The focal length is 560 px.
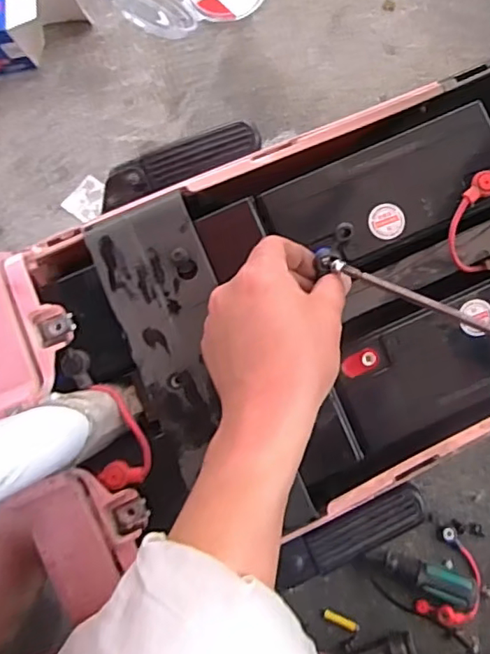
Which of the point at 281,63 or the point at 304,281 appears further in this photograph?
the point at 281,63

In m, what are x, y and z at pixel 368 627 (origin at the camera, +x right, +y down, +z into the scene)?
(0.133, 0.298, 0.602)

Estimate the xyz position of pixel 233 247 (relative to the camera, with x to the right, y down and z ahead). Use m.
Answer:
(-0.004, -0.058, 0.389)

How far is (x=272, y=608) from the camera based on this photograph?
0.278 m

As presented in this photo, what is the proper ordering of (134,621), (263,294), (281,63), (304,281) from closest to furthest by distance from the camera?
(134,621)
(263,294)
(304,281)
(281,63)

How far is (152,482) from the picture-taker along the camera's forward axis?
398 millimetres

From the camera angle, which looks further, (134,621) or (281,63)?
(281,63)

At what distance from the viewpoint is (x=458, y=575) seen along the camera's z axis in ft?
1.881

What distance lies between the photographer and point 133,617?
0.884ft

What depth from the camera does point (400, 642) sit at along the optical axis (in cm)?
58.5

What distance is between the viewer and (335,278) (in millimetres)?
366

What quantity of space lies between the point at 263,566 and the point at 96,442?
0.137 m

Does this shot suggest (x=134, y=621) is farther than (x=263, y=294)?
No

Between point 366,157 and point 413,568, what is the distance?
0.423 m

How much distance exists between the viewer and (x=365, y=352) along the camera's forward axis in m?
0.386

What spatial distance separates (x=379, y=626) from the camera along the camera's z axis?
59.9 centimetres

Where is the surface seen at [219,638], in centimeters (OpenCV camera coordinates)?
(-0.7, 12.8, 26.1)

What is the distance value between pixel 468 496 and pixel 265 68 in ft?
1.977

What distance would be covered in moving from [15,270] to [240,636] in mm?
259

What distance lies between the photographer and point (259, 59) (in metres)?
0.757

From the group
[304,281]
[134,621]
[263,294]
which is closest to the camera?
[134,621]

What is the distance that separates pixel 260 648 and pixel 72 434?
156mm

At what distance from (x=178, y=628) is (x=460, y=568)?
1.427 ft
